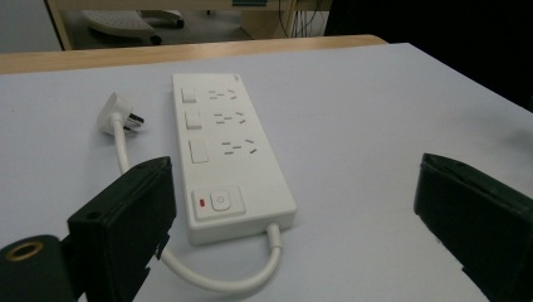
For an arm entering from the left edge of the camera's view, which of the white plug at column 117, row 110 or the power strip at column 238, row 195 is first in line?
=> the white plug
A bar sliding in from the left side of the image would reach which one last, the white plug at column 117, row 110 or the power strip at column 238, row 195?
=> the power strip
